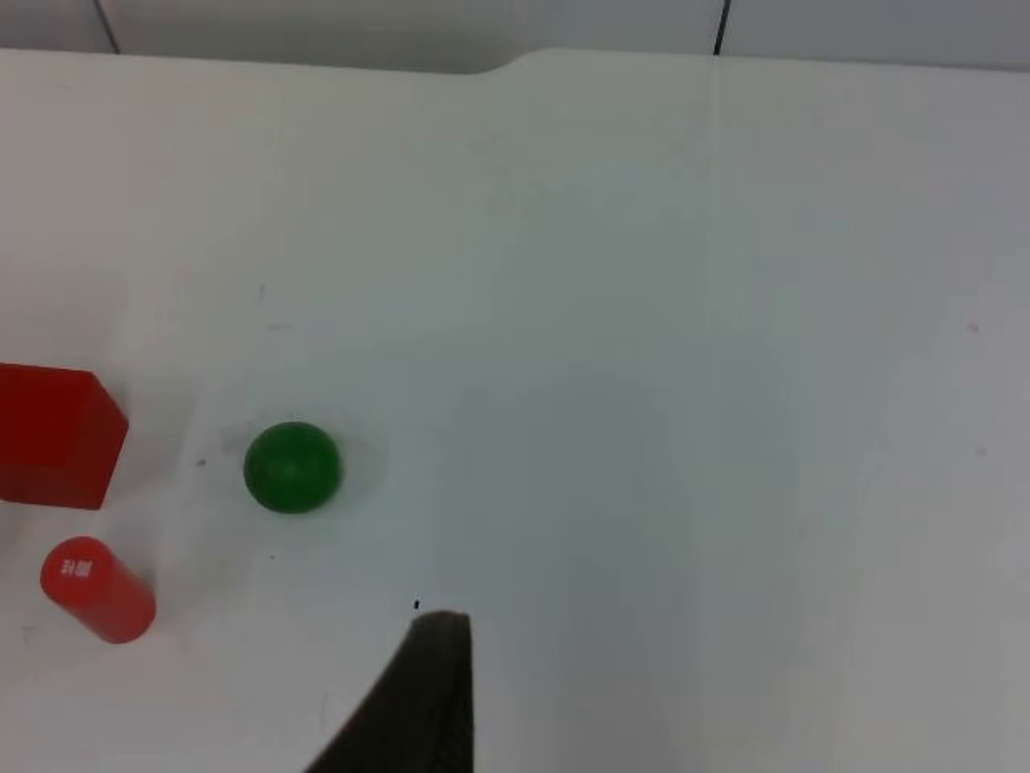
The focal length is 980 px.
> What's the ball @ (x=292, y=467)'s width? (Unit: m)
0.04 m.
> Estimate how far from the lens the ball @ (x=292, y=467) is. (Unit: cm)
45 cm.
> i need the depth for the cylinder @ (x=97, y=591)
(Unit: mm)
393 mm.
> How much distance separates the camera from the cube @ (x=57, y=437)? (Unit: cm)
44 cm.
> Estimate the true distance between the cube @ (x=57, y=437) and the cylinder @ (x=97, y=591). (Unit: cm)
8 cm.
